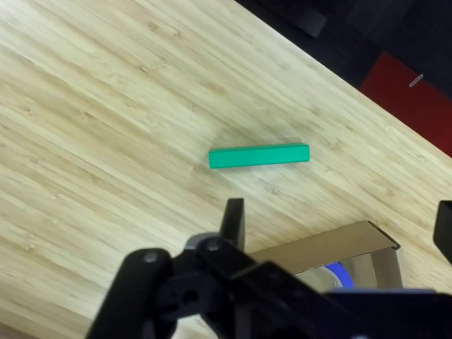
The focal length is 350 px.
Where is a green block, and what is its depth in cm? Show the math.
Position in the image: (241, 156)
Endpoints: (209, 159), (309, 151)
Apparent span = sqrt((309 - 209)^2 + (159 - 151)^2) = 100 px
Real span: about 9.0 cm
Depth = focal length * real span / apparent span = 350 * 9.0 / 100 = 31.5 cm
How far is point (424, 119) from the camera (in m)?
1.261
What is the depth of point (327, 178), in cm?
35.6
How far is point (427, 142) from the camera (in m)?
0.366
